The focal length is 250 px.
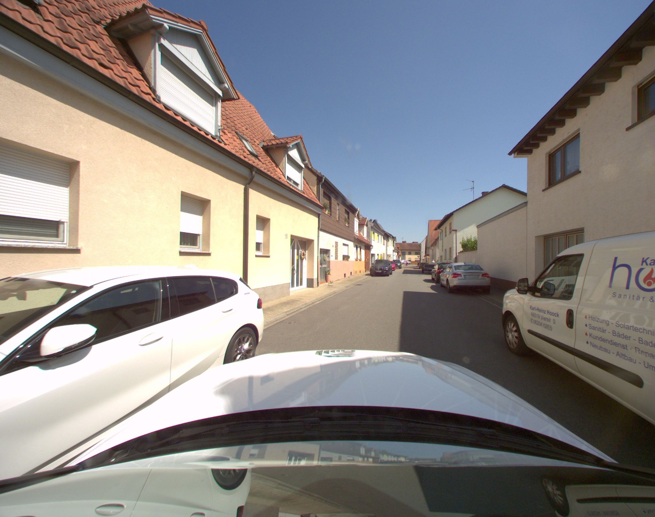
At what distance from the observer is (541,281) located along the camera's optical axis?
11.2ft

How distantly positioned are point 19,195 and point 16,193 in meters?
0.04

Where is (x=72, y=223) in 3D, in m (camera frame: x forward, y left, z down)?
(3.78, 3.99, -0.51)

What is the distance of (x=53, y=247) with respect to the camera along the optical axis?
3382mm

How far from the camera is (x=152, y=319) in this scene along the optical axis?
91.5 inches

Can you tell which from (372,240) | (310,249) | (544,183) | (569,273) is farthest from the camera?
(372,240)

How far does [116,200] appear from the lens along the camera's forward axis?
13.6 feet

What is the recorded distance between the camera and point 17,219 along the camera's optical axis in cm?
329

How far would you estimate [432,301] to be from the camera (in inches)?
355

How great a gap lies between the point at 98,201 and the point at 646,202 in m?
10.2

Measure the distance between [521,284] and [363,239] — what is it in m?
23.6

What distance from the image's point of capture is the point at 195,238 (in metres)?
6.20

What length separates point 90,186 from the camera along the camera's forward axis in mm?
3767

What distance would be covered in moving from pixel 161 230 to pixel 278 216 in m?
4.70

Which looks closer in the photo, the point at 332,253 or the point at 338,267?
the point at 332,253

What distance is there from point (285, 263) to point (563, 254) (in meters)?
8.29

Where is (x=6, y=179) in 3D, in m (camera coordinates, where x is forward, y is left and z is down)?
(3.18, 4.22, -0.99)

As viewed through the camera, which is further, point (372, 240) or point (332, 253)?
point (372, 240)

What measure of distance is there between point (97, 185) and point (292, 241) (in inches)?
301

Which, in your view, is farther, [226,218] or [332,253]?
[332,253]

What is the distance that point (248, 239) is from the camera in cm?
738

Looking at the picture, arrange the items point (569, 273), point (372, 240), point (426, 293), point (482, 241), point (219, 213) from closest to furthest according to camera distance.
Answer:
point (569, 273)
point (219, 213)
point (426, 293)
point (482, 241)
point (372, 240)

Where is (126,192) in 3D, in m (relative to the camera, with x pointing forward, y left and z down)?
(4.26, 3.57, -1.10)
